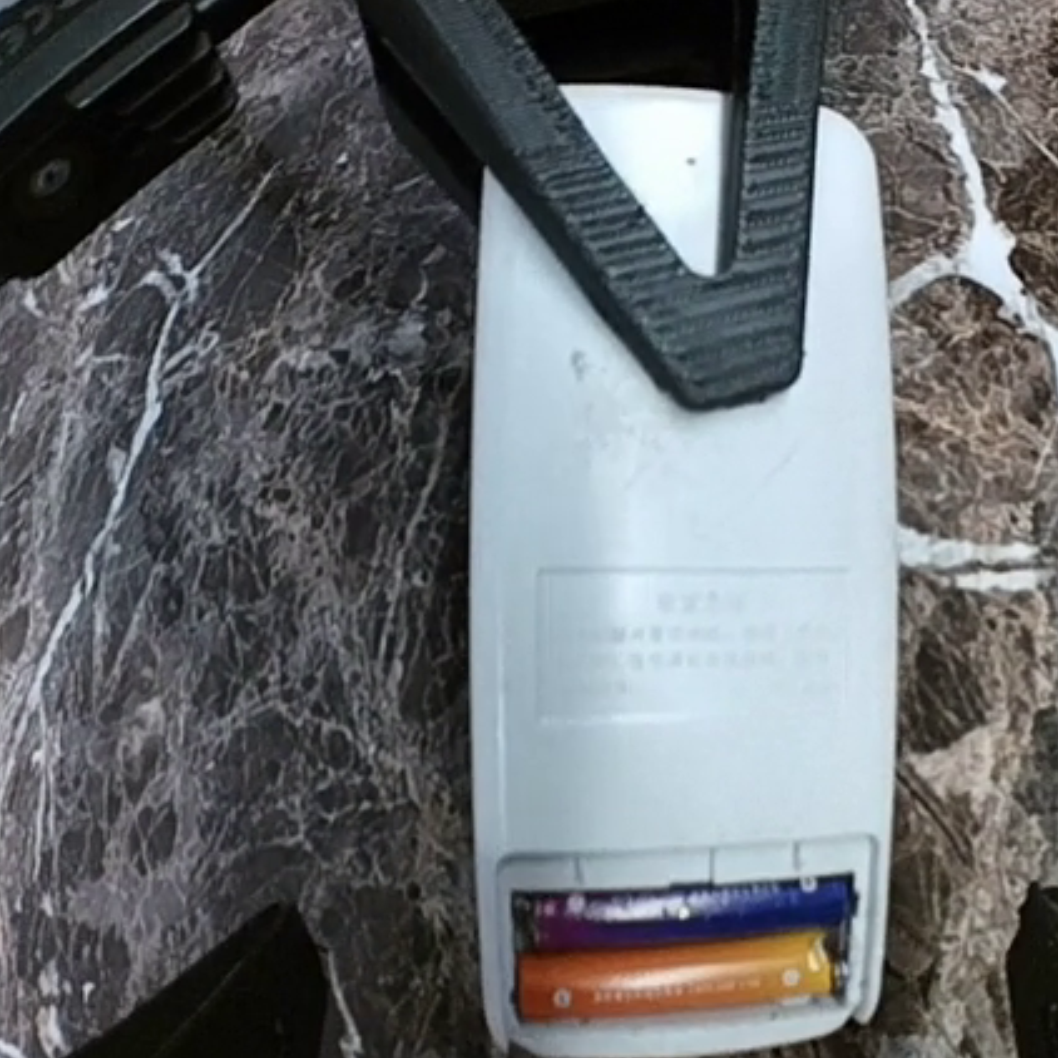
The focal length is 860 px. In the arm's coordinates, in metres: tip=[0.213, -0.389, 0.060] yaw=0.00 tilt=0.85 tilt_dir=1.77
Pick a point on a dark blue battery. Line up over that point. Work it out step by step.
Dark blue battery: pixel (683, 908)
Where the gripper would land: (680, 949)
Error right in the image ≈ 0.001 m
Error up in the image ≈ 0.005 m
Image right, in the arm's axes = (cos(yaw), sin(yaw)) = (cos(0.00), sin(0.00)) = (1.000, 0.000)
Image up, in the arm's axes = (-sin(yaw), cos(yaw)) = (0.000, 1.000)
Move = error right × image right + error up × image up = 0.001 × (1.000, 0.000) + 0.005 × (0.000, 1.000) = (0.001, 0.005) m
New position = tip + move = (0.213, -0.389) + (0.001, 0.005) = (0.214, -0.384) m
Length of the move = √(0.001² + 0.005²) = 0.005 m
Lined up before moving (within 0.02 m)? 0.005 < 0.02, so yes
